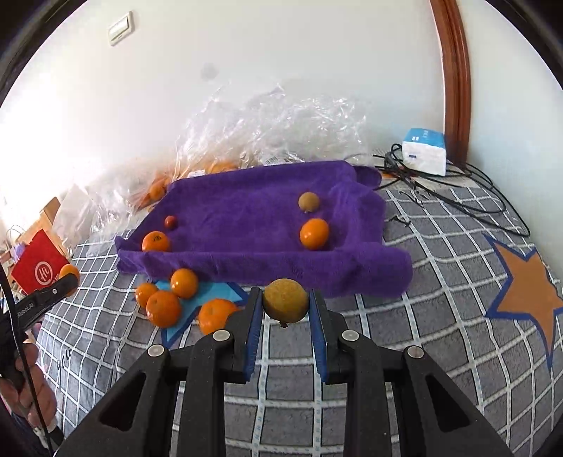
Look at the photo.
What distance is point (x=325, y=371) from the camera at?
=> 2.5 inches
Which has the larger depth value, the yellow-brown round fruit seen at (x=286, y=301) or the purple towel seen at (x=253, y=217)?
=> The purple towel
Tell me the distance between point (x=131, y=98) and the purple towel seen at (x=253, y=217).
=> 20.5 inches
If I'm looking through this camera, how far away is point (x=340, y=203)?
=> 10.7 inches
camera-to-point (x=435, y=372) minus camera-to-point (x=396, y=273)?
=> -4.3 inches
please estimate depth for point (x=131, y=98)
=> 15.1 inches
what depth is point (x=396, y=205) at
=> 10.5 inches
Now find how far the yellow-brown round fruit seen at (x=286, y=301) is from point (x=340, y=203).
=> 7.8 inches
